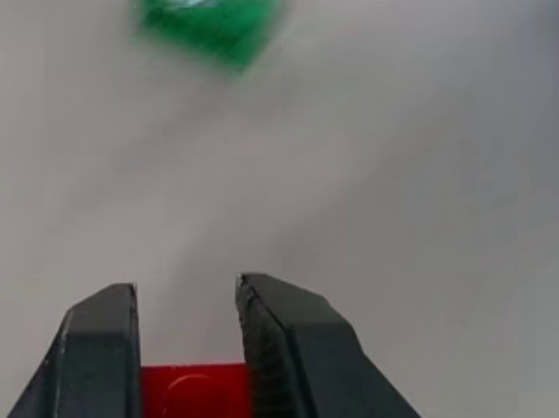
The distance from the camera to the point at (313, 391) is 7 centimetres.
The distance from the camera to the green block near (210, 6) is 19 centimetres.
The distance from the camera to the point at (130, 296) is 9 centimetres.
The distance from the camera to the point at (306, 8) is 20 centimetres.
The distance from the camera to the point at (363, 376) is 7 centimetres.
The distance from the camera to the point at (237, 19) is 19 centimetres.
